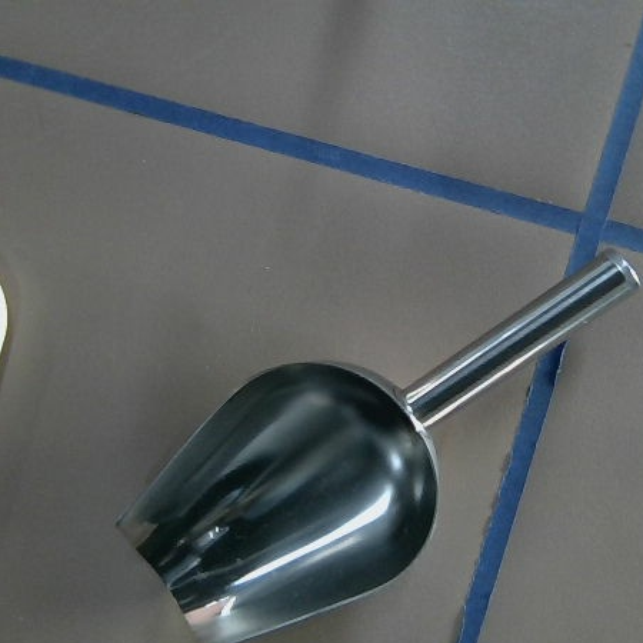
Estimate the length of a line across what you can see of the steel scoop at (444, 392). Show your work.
Real size ~ 23.6 cm
Edges: (168, 587), (627, 264)
Size in the image = sqrt((627 - 168)**2 + (587 - 264)**2) = 561 px
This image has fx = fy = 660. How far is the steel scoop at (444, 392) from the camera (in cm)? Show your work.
Distance = focal length * real size / size in the image = 660 * 23.6 / 561 = 27.8 cm
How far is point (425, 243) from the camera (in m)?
0.29
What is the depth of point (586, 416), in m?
0.29
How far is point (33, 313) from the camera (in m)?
0.31
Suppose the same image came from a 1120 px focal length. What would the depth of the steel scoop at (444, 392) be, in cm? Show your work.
Distance = focal length * real size / size in the image = 1120 * 23.6 / 561 = 47.1 cm
